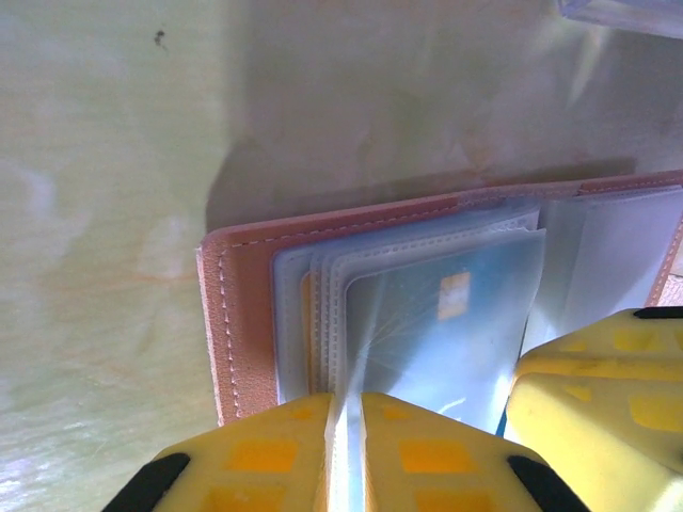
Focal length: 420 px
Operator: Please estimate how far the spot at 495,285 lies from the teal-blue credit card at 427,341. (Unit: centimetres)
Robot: 2.2
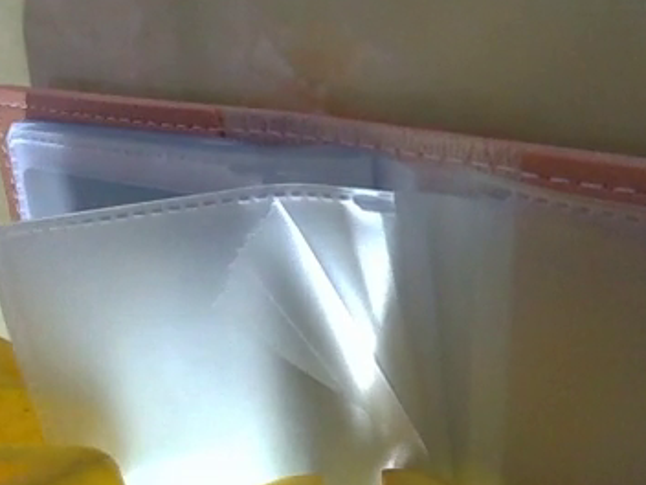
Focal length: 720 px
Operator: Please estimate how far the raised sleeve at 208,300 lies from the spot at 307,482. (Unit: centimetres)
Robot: 2.7
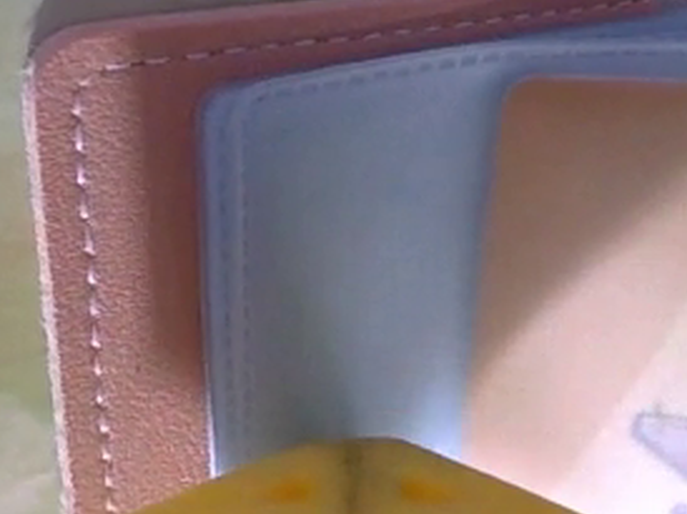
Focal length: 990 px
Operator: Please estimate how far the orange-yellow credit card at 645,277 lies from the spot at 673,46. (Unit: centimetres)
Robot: 2.3
